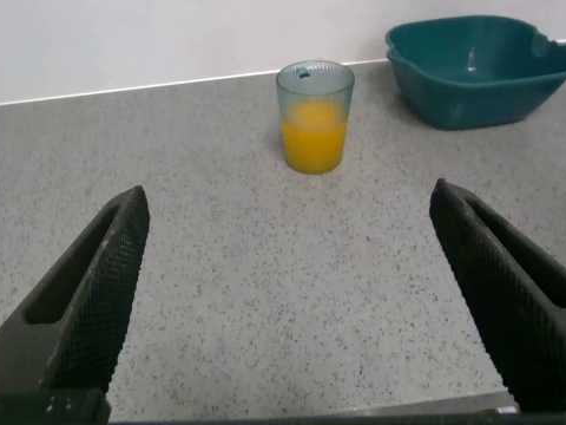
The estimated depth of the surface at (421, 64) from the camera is 61.5 cm.
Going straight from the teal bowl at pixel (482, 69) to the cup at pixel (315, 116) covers 37.5 cm.
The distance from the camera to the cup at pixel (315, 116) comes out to 39.8 cm.
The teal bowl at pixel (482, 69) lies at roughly 61.3 cm from the camera.
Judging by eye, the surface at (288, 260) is 34.8 cm from the camera.
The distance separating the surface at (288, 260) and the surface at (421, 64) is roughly 44.1 cm.
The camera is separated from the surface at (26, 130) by 52.4 cm.
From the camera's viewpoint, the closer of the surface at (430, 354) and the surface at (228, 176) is the surface at (430, 354).
